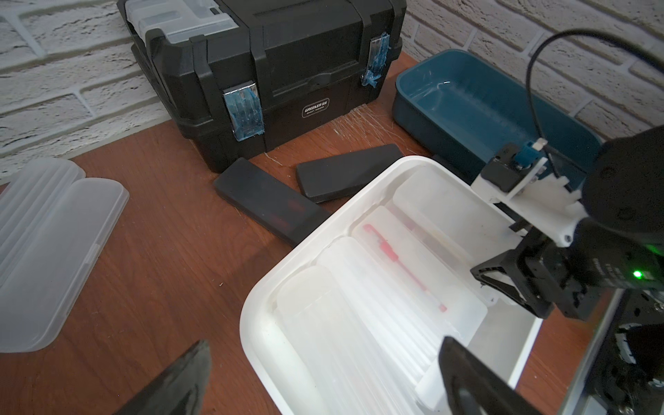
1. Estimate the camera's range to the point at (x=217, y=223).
36.1 cm
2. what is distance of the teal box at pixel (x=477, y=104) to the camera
54.1 cm
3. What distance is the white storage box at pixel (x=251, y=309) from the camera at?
24.3 cm
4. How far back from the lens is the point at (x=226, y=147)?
35.7 cm
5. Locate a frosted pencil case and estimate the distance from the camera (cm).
(x=442, y=208), 35.3 cm
